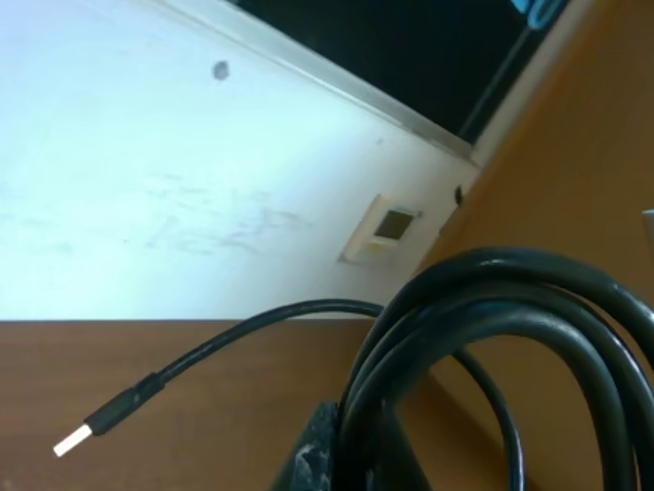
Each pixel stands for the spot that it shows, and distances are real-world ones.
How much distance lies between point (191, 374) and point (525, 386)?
1.839ft

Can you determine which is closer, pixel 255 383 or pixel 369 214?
pixel 255 383

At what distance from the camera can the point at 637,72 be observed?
762 mm

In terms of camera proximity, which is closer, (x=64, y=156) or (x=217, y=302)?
(x=64, y=156)

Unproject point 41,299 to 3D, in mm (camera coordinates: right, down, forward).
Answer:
(-310, 59, 558)

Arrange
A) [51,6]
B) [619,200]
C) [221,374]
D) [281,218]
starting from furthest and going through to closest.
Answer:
[619,200]
[281,218]
[221,374]
[51,6]

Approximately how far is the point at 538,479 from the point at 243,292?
1.897 ft

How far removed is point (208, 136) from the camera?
55.8 centimetres

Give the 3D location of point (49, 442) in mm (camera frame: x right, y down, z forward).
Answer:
(-247, 177, 455)

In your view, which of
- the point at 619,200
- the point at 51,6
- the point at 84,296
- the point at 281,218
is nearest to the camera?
the point at 51,6

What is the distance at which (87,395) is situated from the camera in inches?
20.38

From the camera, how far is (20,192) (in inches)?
18.88

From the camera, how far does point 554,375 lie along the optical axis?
80.4cm

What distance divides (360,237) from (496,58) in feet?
1.279

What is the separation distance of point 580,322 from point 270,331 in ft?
2.369

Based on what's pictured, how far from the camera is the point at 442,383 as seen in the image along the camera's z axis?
3.064ft

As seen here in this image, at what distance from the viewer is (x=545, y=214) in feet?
2.767

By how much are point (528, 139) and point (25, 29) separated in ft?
2.519

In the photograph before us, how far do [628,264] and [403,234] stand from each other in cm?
37.1

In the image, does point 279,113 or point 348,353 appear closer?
point 279,113

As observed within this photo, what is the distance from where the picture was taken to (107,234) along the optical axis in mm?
558

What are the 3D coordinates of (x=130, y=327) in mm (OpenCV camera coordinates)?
(-246, 103, 638)

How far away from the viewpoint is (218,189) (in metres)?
0.608
